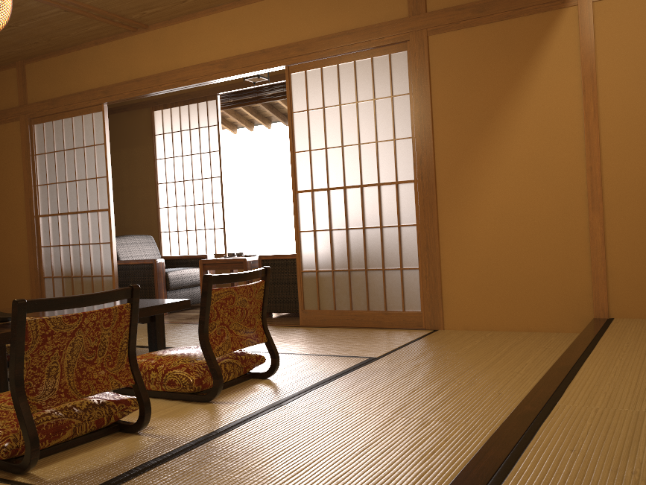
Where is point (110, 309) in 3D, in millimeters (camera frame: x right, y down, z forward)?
(-735, 232, 2273)

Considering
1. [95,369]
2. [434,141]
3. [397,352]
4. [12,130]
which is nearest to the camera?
[95,369]

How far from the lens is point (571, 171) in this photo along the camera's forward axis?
3.97 meters

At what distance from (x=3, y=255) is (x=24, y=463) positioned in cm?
511

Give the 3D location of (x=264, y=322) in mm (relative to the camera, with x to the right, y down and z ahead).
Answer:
(-284, 387, 3175)

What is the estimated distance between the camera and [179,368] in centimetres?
288

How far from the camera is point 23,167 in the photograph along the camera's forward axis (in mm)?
6331

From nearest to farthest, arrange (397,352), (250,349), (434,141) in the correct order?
(397,352)
(250,349)
(434,141)

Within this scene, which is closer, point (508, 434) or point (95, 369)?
point (508, 434)

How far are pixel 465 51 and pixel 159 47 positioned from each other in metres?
2.60

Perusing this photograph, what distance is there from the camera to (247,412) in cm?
261

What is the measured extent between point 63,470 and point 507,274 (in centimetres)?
294

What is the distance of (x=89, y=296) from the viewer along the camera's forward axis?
2.18 m

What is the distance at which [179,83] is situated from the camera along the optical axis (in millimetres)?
5362

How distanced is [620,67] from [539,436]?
273 centimetres

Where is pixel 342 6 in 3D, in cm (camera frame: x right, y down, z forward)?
(14, -166, 464)

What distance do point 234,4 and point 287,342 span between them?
8.69 ft

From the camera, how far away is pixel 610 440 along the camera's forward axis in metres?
1.79

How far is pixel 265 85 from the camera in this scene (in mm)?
6989

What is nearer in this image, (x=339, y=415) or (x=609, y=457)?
(x=609, y=457)

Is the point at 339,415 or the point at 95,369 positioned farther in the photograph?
the point at 339,415

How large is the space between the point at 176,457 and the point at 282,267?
3307 mm

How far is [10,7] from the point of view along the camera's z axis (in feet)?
10.0
